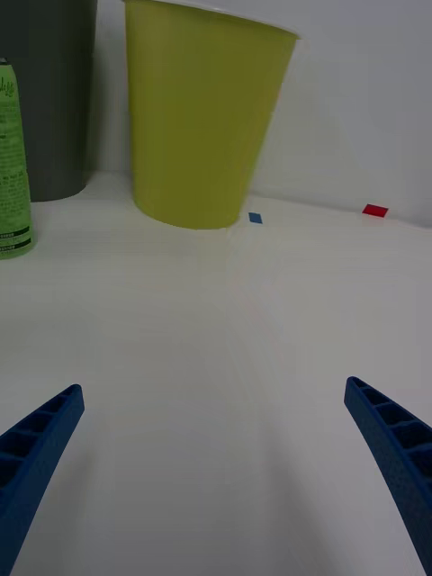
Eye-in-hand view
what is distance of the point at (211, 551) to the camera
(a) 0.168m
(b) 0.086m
a
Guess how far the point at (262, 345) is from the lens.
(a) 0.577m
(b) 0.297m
b
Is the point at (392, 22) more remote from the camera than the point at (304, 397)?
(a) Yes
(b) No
a
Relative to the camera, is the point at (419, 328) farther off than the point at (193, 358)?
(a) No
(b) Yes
b
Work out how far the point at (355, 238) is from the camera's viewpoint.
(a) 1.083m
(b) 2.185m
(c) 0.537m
c
